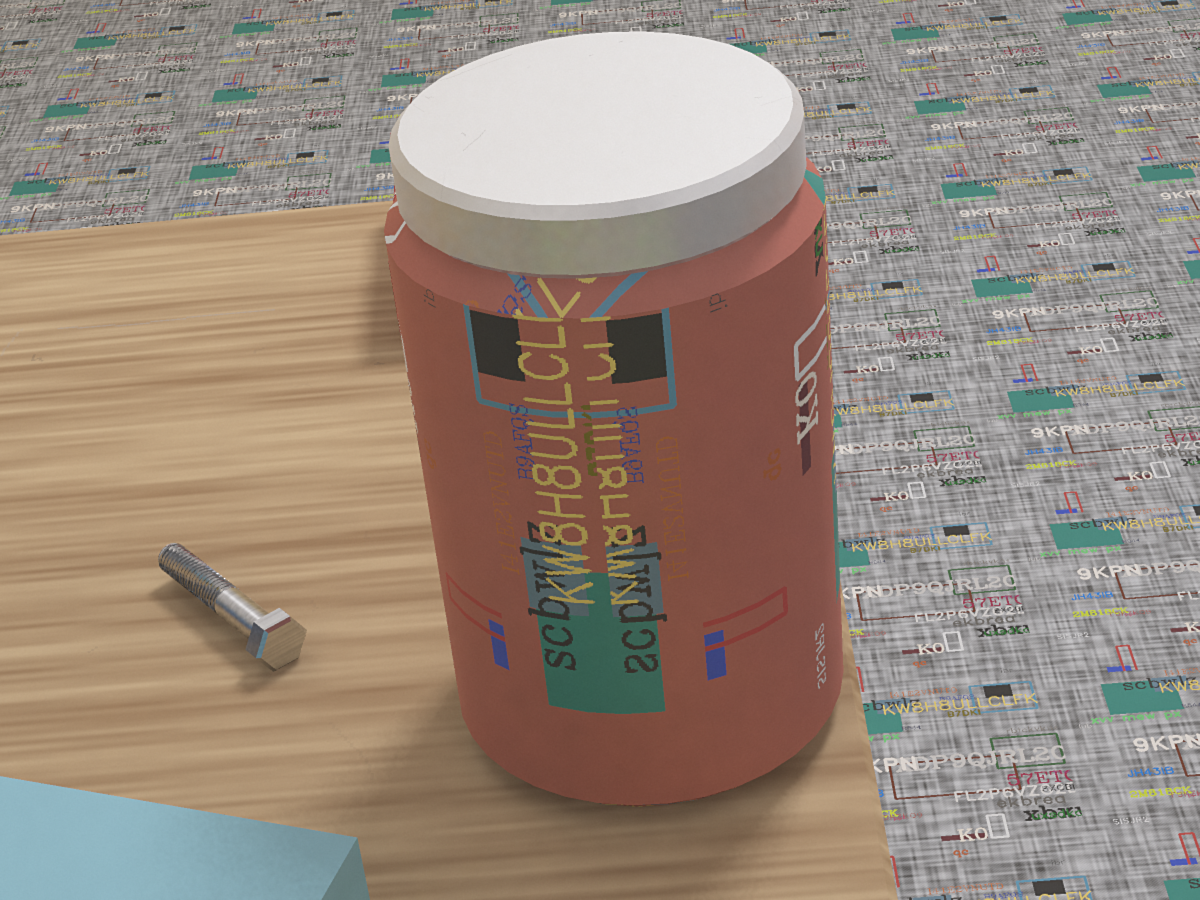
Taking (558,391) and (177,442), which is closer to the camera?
(558,391)

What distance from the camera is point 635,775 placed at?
0.46m

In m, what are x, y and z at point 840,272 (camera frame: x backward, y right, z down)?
(-2.476, 0.266, -0.196)

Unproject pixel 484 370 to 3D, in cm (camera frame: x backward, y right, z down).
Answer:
(-41.7, -2.1, -1.5)

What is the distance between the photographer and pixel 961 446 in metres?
2.17

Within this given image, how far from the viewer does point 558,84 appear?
439mm

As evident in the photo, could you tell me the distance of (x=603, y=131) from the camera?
0.42 metres

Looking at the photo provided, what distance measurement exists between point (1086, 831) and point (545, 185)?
55.77 inches

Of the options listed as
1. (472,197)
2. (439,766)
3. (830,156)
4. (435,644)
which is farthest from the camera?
(830,156)

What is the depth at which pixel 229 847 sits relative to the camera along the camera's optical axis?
0.42 m

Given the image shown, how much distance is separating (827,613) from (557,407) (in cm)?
9.0

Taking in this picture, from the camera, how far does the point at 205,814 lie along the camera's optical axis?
42.5 cm

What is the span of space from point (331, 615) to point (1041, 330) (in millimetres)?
1878

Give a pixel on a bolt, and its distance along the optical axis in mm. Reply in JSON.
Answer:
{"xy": [236, 608], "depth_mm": 531}

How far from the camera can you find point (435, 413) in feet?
1.43

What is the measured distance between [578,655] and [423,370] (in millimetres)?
65

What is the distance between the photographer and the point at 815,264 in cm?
42.7

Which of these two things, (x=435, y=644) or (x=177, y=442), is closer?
(x=435, y=644)
